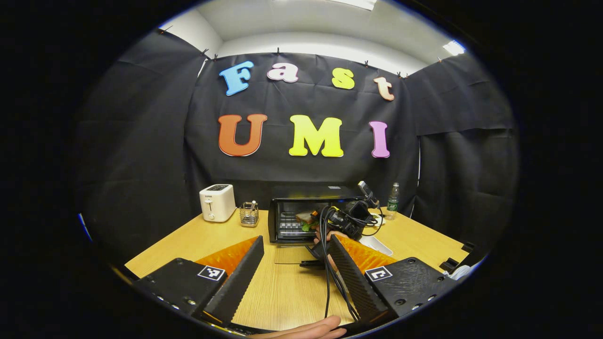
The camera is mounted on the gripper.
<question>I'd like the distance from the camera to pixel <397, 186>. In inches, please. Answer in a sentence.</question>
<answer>Along the camera's viewing axis, pixel <397, 186> is 25.4in out.</answer>
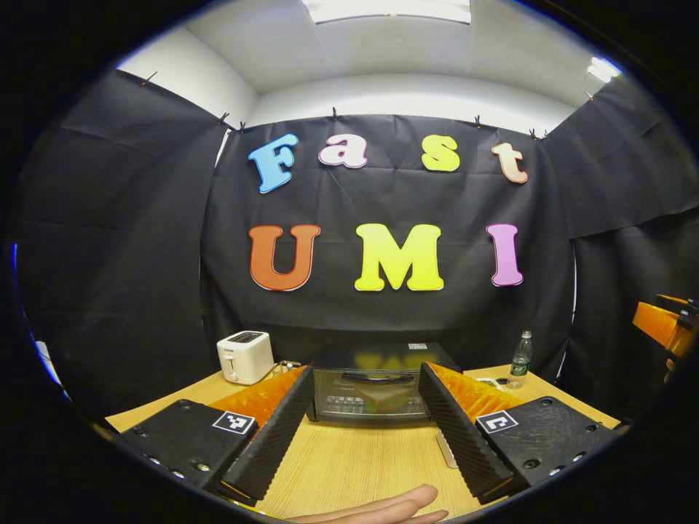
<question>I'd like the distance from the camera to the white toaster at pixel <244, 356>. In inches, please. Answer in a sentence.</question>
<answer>Along the camera's viewing axis, the white toaster at pixel <244, 356> is 22.6in out.</answer>
